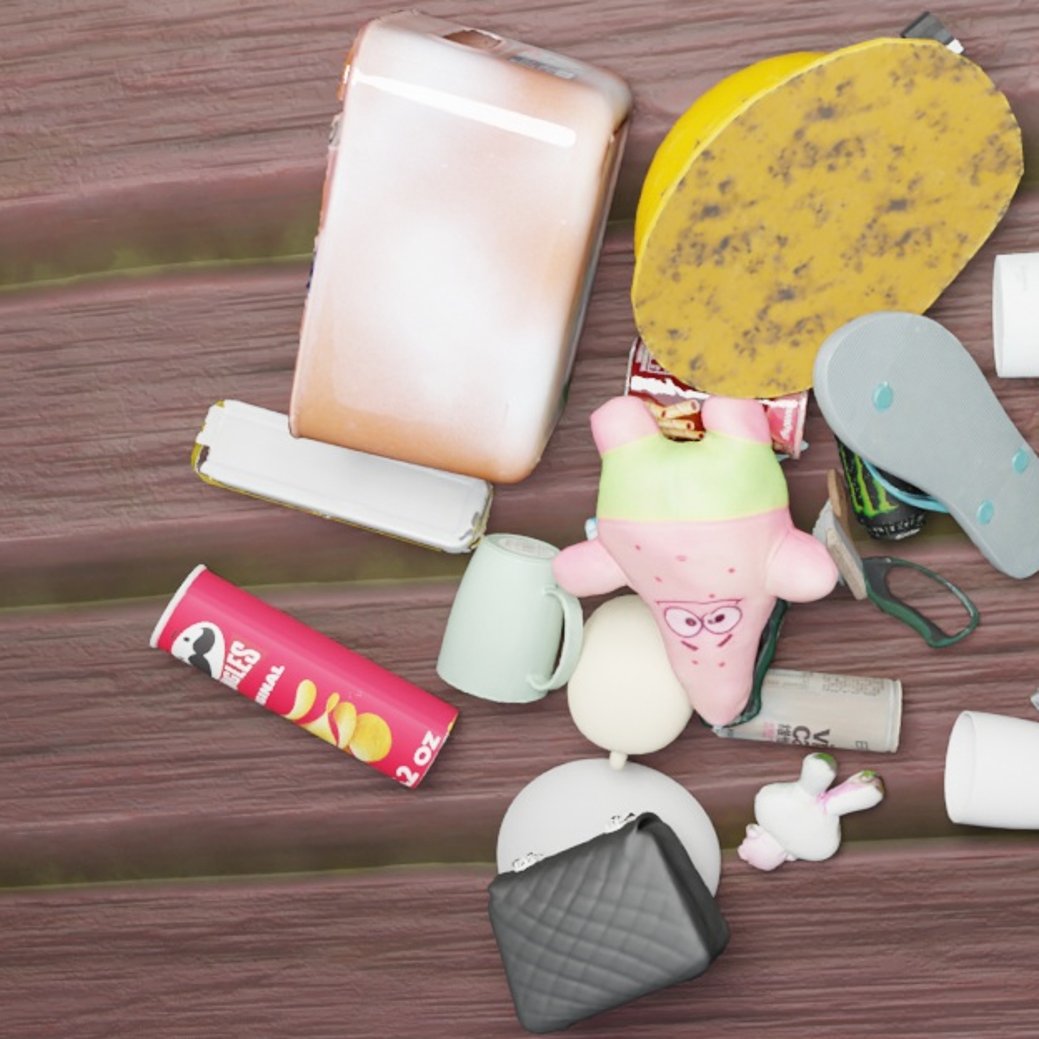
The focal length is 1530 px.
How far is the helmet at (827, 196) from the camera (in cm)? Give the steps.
Edge pixels: (640, 191), (1017, 191)
Physical span parallel to the image plane ≈ 23.4 cm
Span in pixels = 1017 - 640 = 377 px
Depth = focal length · physical span / span in pixels = 1530 · 23.4 / 377 = 95.0 cm
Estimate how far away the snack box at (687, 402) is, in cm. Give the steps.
Edge pixels: (625, 379), (803, 437)
Physical span parallel to the image plane ≈ 12.7 cm
Span in pixels = √((803 - 625)² + (437 - 379)²) = 187 px
Depth = focal length · physical span / span in pixels = 1530 · 12.7 / 187 = 103.9 cm
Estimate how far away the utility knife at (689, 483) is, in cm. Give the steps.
Edge pixels: (599, 477), (786, 479)
Physical span parallel to the image plane ≈ 13.3 cm
Span in pixels = √((786 - 599)² + (479 - 477)²) = 187 px
Depth = focal length · physical span / span in pixels = 1530 · 13.3 / 187 = 108.8 cm
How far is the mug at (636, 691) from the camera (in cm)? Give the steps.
Edge pixels: (598, 606), (659, 750)
Physical span parallel to the image plane ≈ 11.3 cm
Span in pixels = √((659 - 598)² + (750 - 606)²) = 156 px
Depth = focal length · physical span / span in pixels = 1530 · 11.3 / 156 = 110.8 cm
